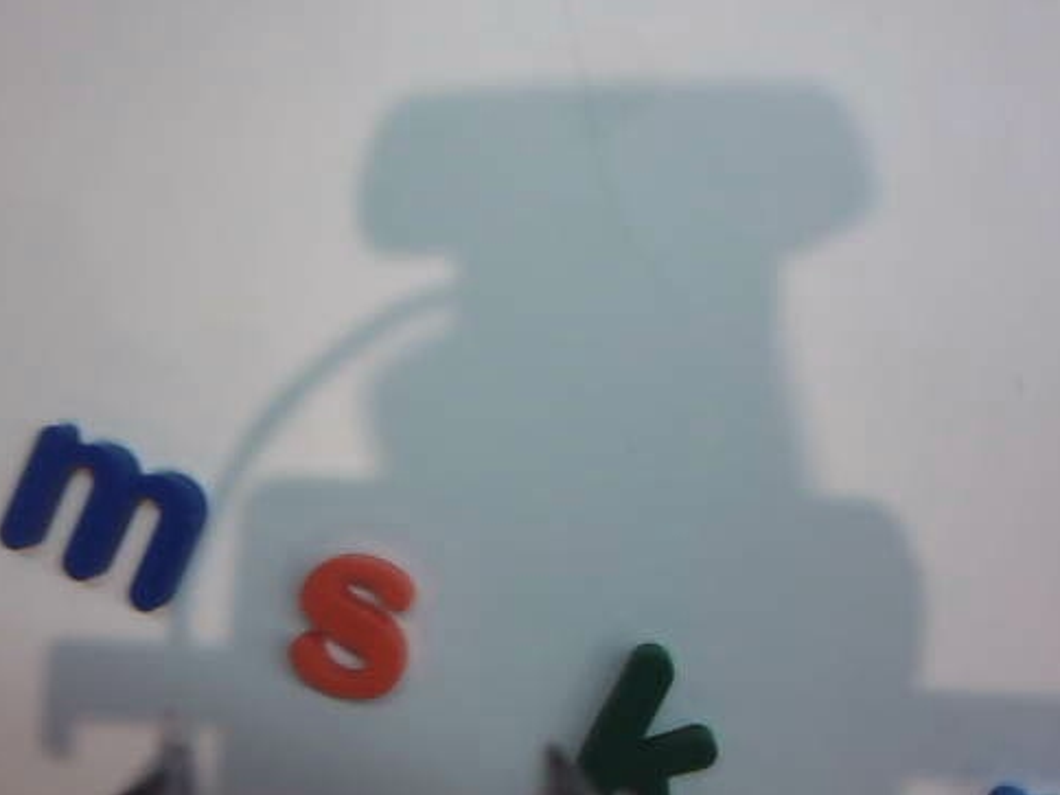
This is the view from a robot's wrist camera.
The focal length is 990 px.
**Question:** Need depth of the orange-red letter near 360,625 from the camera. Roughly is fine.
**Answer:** ~7 in

